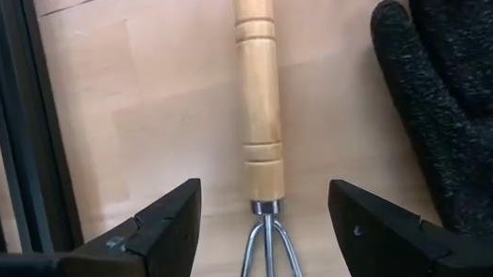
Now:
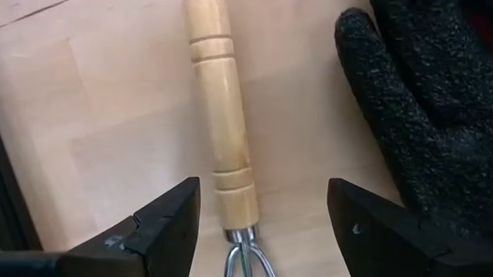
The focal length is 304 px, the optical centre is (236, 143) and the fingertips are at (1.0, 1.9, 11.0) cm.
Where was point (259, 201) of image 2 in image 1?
[287, 177]
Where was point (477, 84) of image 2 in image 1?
out of view
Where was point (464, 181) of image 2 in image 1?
[492, 170]
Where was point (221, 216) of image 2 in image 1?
[248, 188]
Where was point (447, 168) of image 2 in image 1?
[475, 155]
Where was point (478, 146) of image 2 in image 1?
out of view
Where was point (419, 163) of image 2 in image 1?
[446, 147]
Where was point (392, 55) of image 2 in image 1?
[424, 44]
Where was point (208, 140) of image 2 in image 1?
[243, 116]
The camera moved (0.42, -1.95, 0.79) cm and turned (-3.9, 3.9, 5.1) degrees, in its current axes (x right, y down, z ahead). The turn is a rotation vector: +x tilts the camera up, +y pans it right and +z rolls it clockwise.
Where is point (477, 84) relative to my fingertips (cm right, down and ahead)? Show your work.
In image 1: out of view, so can't triangulate
Depth by eye: about 10.5 cm
Right of the camera: about 8.5 cm
Down from the camera: about -2.1 cm
Offset = (right, down, depth) - fingertips = (8.5, -2.1, 10.5) - (1.0, 1.9, 11.0) = (7.5, -4.0, -0.5) cm
Is that point where the fingertips would close? no
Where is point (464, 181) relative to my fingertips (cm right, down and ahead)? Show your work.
In image 1: (492, 170)
Lens distortion: small
With the camera's turn undone = (492, 170) rotated by (3.9, -3.9, -5.1) degrees = (459, 128)
Shift in y = 128 - 181 = -53 px
Pixels from centre = 128 - 143 = -15 px
Depth = (focal length * move down - pixels from centre * move ahead) / shift = (304 * (-1.95) - (-15) * 0.79) / (-53) = (-592.8 - (-11.85)) / (-53) = -580.95 / (-53) = 11.0 cm
Right of the camera: about 8.4 cm
Down from the camera: about 1.4 cm
Offset = (right, down, depth) - fingertips = (8.4, 1.4, 11.0) - (1.0, 1.9, 11.0) = (7.4, -0.5, 0.0) cm
Is that point where the fingertips would close? no
